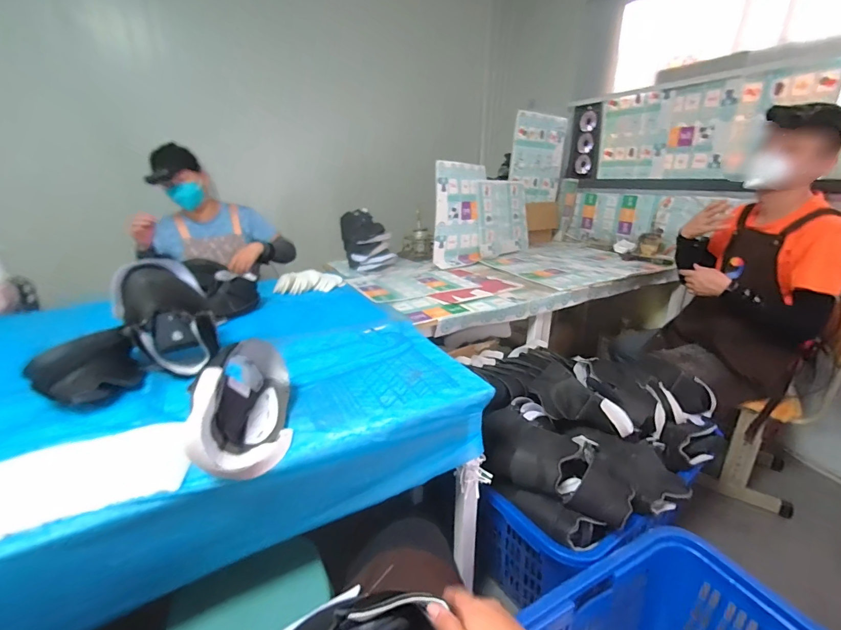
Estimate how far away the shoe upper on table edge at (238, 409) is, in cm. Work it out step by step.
Opposite edges: (243, 340), (243, 480)
True size ≈ 24.2 cm
Size in pixels = 480 - 340 = 140 px
Focal length ≈ 380 px
Distance from the camera = focal length · true size / size in pixels = 380 · 24.2 / 140 = 65.7 cm
